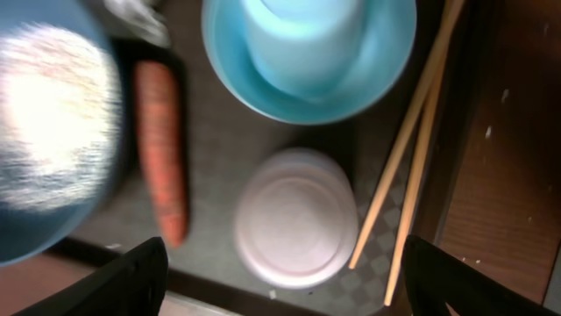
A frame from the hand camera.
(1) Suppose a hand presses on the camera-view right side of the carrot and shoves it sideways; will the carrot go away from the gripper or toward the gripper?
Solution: away from the gripper
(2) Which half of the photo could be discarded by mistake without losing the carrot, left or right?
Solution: right
